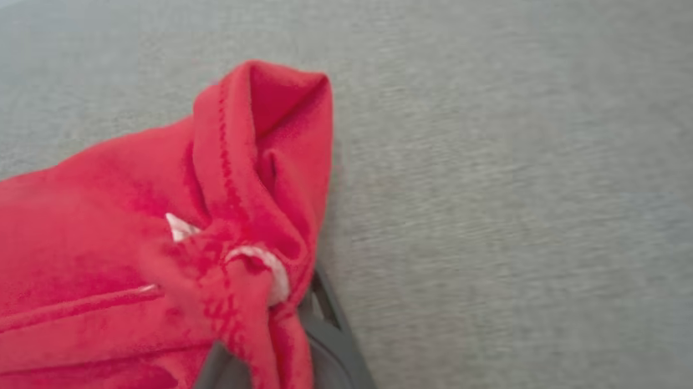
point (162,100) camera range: 7 inches
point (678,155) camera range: 5 inches
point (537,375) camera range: 4 inches
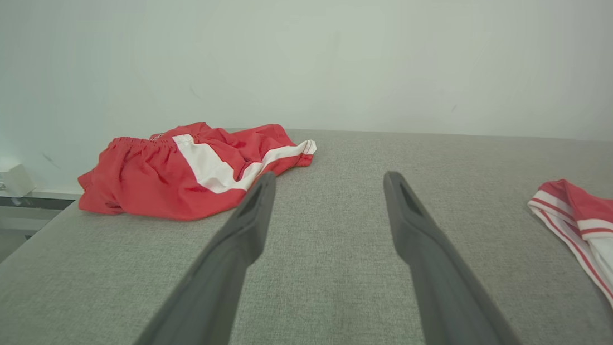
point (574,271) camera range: 8 inches
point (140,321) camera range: 8 inches
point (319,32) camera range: 21 inches
